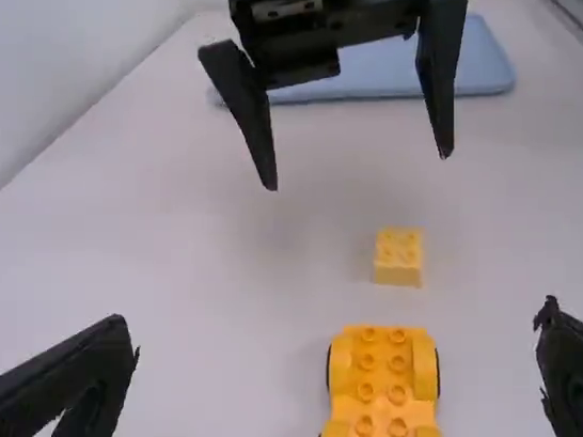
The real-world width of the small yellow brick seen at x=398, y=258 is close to 3 centimetres.
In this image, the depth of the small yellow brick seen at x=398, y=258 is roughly 29 centimetres.
